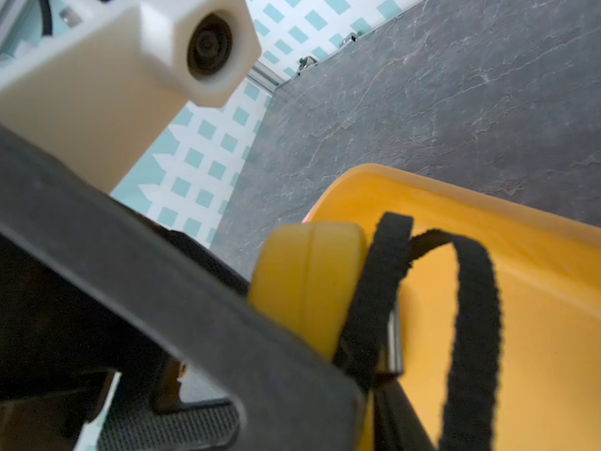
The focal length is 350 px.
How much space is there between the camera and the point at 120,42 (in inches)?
3.42

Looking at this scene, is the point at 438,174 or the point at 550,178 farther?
the point at 438,174

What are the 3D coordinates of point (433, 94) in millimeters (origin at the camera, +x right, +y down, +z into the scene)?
(116, -106, 287)

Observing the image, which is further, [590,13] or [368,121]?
[368,121]

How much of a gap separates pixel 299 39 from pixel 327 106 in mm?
197

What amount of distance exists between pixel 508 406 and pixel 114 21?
0.671ft

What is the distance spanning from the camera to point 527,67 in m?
0.217

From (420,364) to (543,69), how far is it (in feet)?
0.621

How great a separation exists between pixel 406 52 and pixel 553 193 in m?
0.232

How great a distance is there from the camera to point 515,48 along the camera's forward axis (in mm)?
230

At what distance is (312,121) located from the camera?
19.31 inches

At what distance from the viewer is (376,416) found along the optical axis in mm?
75

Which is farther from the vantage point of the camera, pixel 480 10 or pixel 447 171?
pixel 480 10

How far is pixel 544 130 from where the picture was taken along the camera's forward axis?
192 mm

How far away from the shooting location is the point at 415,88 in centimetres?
31.4

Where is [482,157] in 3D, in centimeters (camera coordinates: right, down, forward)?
(12.3, -4.3, 22.2)

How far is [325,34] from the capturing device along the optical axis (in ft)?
1.802
